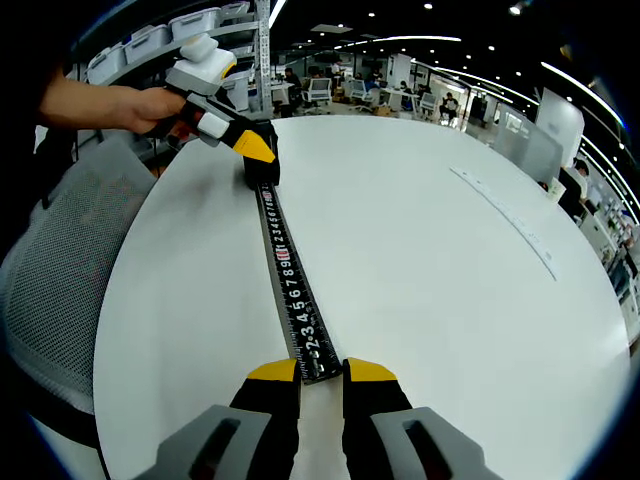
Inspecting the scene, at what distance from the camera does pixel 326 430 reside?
0.093 metres

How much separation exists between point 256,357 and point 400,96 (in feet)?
16.643

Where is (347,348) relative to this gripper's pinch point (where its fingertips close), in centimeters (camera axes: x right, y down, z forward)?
(1.2, 0.0, 0.5)

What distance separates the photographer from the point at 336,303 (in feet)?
0.501

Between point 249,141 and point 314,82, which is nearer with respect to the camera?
point 249,141

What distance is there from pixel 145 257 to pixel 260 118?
1.008 m

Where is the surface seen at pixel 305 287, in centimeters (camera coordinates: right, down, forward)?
(-1.2, 2.3, 15.0)

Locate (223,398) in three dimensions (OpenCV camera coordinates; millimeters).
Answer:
(-63, 91, 102)

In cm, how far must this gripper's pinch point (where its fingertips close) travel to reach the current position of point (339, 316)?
2.9

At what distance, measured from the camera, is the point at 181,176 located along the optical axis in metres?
0.305

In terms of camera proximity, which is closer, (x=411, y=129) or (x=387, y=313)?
(x=387, y=313)

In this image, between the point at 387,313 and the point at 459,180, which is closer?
the point at 387,313

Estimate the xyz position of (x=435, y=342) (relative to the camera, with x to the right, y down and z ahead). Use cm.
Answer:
(8.3, 6.4, 13.1)

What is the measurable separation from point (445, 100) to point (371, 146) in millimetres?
5371

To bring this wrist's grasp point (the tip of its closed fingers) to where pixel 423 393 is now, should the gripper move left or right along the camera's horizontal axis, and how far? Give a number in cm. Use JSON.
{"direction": "right", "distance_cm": 6.3}

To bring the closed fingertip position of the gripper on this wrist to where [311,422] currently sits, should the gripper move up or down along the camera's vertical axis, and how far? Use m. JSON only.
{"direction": "down", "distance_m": 0.036}

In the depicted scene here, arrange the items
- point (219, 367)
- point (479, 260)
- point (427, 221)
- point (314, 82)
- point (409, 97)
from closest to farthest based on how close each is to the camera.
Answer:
point (219, 367)
point (479, 260)
point (427, 221)
point (314, 82)
point (409, 97)

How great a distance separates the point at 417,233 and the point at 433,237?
0.019 m

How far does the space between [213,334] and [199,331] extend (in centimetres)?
1.3

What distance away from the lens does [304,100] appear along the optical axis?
9.843 ft

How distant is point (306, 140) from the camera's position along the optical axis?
38.4 cm

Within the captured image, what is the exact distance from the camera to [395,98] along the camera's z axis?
3.375 meters

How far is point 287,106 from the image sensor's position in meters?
2.810

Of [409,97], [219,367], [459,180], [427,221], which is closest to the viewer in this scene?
[219,367]

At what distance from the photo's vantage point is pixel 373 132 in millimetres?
452

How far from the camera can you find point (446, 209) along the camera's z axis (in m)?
0.243

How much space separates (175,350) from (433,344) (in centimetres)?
19.1
